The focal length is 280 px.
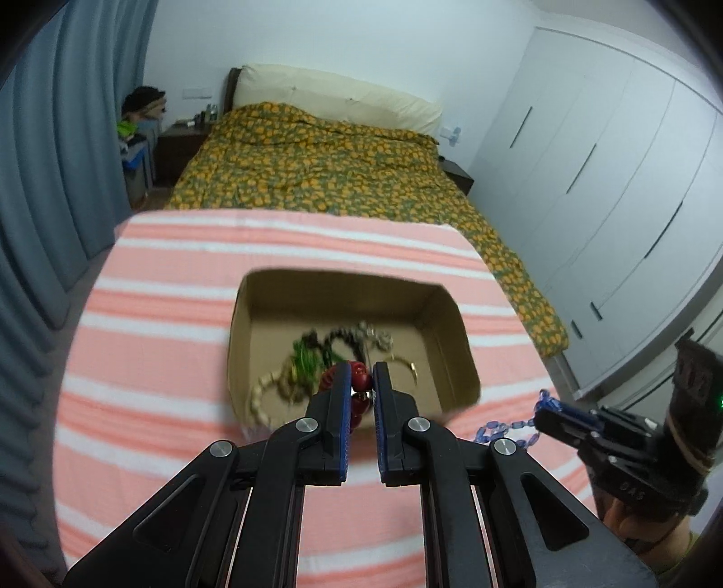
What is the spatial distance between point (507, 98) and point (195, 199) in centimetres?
276.9

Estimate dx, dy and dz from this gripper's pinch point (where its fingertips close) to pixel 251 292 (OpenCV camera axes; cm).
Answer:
(-14.2, -4.4, 22.1)

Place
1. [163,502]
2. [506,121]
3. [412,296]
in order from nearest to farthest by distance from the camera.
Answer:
[163,502] < [412,296] < [506,121]

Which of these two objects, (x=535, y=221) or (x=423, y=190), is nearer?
(x=423, y=190)

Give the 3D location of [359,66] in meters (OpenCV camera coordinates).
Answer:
(0.006, -1.781, 1.583)

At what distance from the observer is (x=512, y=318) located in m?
0.57

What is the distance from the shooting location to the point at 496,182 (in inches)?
87.40

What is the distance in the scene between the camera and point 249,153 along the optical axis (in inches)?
55.16

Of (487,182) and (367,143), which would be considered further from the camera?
(487,182)

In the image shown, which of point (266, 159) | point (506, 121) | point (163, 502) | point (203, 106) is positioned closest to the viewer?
point (163, 502)

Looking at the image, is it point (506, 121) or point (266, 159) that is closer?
point (266, 159)

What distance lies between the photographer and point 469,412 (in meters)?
0.39

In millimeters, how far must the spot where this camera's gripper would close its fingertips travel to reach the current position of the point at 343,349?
276

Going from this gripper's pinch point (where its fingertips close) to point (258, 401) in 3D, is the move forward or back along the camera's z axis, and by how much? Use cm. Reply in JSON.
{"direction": "forward", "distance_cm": 17.3}

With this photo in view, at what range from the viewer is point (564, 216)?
62.73 inches

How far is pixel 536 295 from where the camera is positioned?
1.23 meters

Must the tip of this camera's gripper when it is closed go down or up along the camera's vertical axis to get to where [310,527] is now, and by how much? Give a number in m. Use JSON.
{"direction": "down", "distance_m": 0.219}

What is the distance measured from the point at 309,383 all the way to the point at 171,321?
0.742 feet

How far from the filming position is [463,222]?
147.8 cm

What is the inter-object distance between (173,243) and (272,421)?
382 millimetres

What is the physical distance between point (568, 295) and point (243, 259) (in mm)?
2079

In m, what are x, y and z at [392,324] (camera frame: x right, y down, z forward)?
(0.056, 0.040, 0.457)

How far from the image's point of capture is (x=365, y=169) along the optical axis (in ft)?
5.20

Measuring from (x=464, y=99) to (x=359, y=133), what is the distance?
44.56 inches

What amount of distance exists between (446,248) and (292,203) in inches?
29.45

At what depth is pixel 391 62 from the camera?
1.59 metres

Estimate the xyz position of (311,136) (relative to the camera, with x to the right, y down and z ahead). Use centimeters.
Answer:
(-31.4, -108.9, 162.1)
